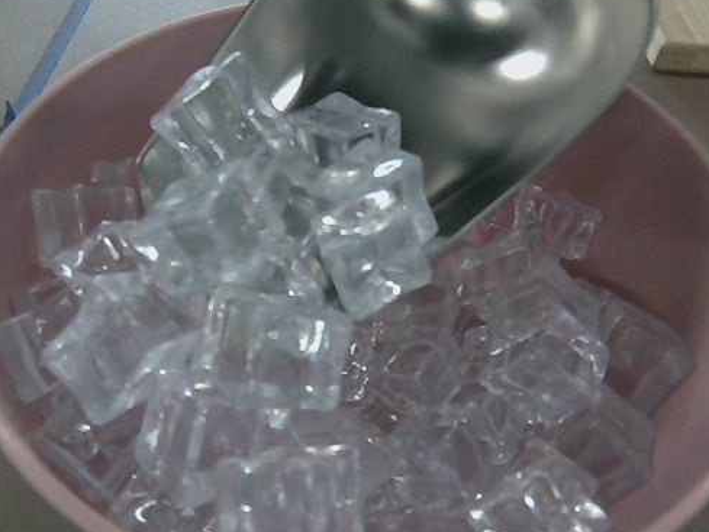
Of the spot at pixel column 582, row 186 and the spot at pixel column 493, row 455, the one nearer the lens is the spot at pixel column 493, row 455.
Of the spot at pixel column 506, row 194 and the spot at pixel column 80, row 152, the one nearer the lens is the spot at pixel column 506, row 194.
Of the spot at pixel column 676, row 364 and the spot at pixel column 554, row 216, the one nearer the lens is the spot at pixel column 676, row 364.
The distance between the lens and the spot at pixel column 413, row 81 is 0.192 m.
